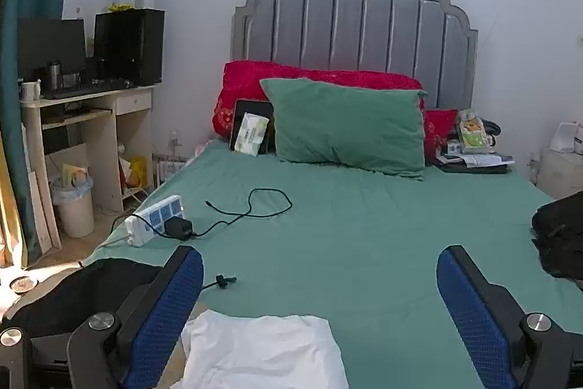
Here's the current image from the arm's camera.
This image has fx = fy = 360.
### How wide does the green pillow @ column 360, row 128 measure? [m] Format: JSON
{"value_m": 0.315}

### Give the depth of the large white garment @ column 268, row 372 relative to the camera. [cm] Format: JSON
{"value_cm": 39.8}

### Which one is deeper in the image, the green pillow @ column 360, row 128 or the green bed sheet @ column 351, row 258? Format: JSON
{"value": "green pillow"}

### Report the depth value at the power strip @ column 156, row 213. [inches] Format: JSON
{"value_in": 30.9}

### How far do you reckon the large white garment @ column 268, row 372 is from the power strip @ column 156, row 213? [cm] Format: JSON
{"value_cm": 52.6}

